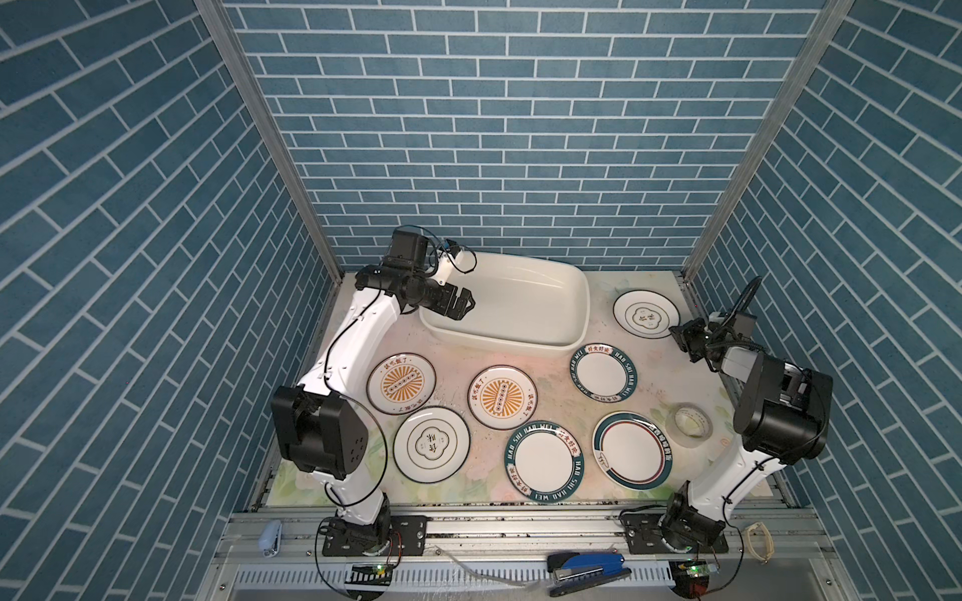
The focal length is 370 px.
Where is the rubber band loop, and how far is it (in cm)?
(760, 542), 74.9 cm
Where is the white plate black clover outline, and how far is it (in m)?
(431, 444), 0.868 m
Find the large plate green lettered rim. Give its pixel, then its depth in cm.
(544, 462), 84.3 cm
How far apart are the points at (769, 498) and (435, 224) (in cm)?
108.9
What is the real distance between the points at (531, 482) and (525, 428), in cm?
11.9
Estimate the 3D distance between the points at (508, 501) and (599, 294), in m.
0.677
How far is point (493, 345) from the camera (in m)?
0.962
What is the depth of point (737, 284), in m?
1.033
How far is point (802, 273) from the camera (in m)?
0.808
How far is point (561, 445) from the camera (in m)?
0.868
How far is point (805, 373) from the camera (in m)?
0.546
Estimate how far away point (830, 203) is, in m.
0.743
